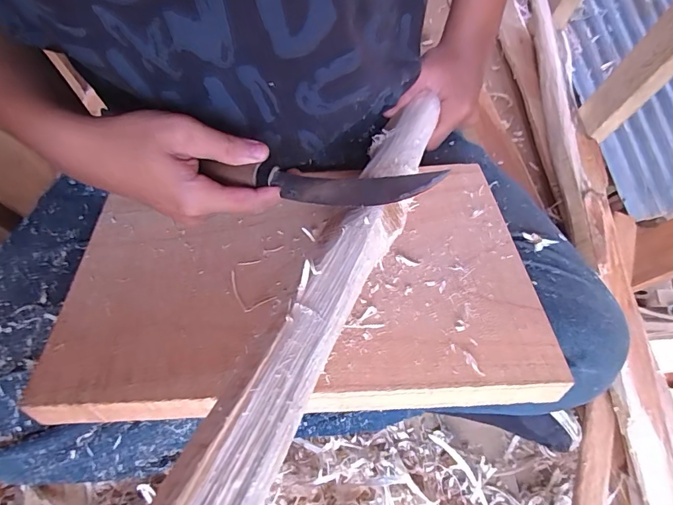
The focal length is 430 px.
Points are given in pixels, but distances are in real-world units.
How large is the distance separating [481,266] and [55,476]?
0.35 metres

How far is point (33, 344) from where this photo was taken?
11.88 inches

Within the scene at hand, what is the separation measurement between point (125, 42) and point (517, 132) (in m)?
0.56

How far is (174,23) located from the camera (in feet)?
0.78

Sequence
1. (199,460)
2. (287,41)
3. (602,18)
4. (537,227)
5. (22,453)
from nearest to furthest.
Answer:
(199,460) < (287,41) < (22,453) < (537,227) < (602,18)

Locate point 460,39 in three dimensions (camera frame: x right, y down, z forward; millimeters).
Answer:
(117, -201, 405)

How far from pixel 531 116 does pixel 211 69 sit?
20.35 inches

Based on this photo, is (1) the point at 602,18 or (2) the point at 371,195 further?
(1) the point at 602,18

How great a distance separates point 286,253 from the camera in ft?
1.06

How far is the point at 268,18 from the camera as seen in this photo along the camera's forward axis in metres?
0.24

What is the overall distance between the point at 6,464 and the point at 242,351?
18.5 cm

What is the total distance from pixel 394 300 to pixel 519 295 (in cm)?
8.6

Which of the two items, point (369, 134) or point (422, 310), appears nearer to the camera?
point (422, 310)

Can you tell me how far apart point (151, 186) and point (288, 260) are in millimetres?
107

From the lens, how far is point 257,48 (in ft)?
0.84

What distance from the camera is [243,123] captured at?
31.8cm

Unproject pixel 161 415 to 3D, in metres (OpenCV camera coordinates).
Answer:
(-0.109, 0.102, 0.268)

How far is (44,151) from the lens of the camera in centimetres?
28.0

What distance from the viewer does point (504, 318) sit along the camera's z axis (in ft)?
0.94

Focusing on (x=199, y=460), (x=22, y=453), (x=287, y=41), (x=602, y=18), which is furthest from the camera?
(x=602, y=18)

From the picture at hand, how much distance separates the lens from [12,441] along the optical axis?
28.8 centimetres

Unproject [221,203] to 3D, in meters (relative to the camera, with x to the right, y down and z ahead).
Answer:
(-0.074, -0.032, 0.274)

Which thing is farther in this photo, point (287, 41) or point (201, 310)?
point (201, 310)
